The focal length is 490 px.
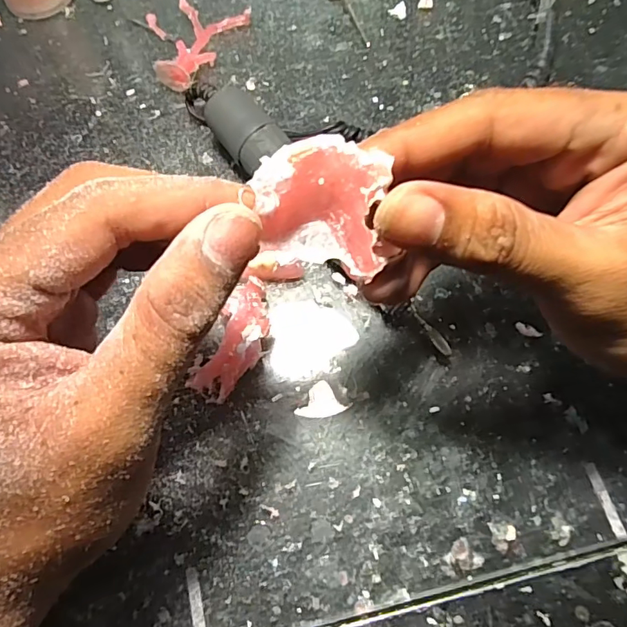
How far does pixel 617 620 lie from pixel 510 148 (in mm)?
180

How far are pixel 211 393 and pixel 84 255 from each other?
0.116 metres

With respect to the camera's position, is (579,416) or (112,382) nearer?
(112,382)

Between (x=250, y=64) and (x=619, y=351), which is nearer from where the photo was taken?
(x=619, y=351)

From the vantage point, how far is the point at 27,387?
0.115m

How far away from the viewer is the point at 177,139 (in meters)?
0.275

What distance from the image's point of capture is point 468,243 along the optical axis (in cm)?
12.6

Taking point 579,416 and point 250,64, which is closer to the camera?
point 579,416

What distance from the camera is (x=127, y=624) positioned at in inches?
7.41

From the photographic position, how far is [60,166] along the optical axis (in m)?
0.270

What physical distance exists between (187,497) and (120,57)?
0.265 m

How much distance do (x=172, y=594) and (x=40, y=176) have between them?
0.737 feet

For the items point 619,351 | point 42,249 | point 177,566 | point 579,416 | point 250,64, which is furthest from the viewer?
point 250,64

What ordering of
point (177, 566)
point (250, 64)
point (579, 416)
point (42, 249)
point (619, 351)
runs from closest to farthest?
1. point (42, 249)
2. point (619, 351)
3. point (177, 566)
4. point (579, 416)
5. point (250, 64)

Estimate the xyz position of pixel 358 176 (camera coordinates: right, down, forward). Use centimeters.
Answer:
(1.2, -3.7, 13.1)

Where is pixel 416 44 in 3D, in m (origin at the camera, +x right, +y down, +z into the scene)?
(0.063, -0.165, 0.298)

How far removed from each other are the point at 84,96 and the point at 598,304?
0.296 meters

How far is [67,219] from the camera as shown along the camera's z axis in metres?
0.112

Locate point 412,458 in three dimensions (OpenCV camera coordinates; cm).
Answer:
(4.2, 6.2, 21.0)

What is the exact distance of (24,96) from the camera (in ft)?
0.949

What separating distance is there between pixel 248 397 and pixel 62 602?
10.6cm

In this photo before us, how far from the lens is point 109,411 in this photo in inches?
4.49

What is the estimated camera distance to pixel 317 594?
0.192 meters
